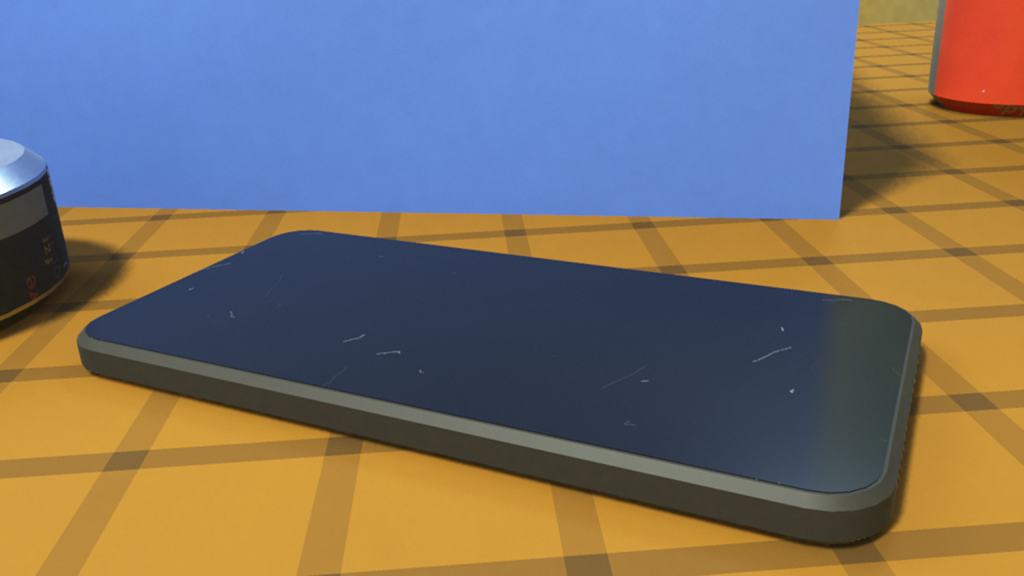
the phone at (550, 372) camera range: 16.1 cm
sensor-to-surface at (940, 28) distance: 38.6 cm
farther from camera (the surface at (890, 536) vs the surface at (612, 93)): the surface at (612, 93)
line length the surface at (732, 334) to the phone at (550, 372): 3.7 cm
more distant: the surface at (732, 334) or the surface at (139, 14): the surface at (139, 14)
